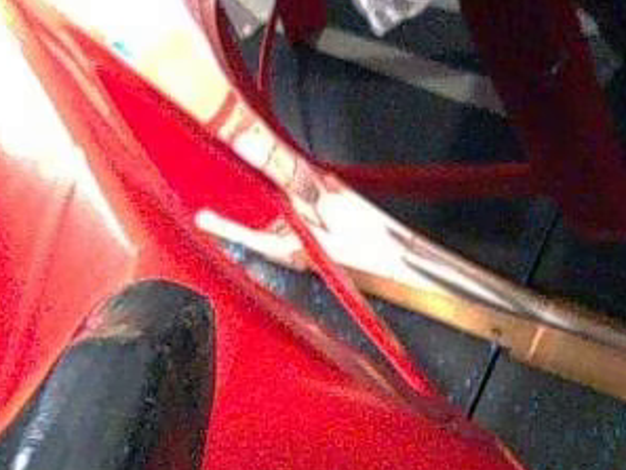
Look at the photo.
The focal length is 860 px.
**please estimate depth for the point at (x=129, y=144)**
approximately 15.4 inches

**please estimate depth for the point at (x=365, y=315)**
approximately 27.4 inches

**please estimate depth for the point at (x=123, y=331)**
approximately 3.0 inches

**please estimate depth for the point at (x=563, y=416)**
approximately 26.5 inches

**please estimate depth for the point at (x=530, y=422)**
approximately 26.9 inches

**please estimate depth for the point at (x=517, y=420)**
approximately 27.2 inches

